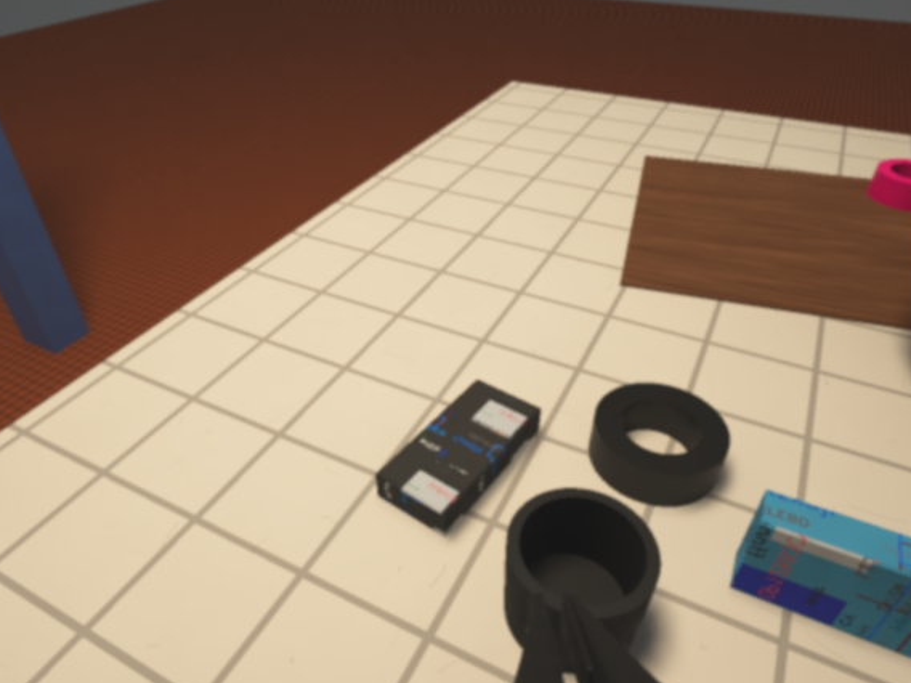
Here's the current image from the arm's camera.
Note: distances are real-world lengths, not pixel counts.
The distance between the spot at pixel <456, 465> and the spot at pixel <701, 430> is 101 millimeters.
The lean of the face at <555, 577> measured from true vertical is 90 degrees.
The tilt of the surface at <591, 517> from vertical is 1 degree.
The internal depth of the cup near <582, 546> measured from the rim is 31 millimeters.
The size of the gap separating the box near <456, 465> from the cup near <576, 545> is 28 millimeters.
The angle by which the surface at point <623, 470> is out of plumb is 1 degree.
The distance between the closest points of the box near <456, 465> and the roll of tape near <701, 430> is 22 millimeters.
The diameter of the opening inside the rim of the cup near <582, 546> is 39 millimeters.
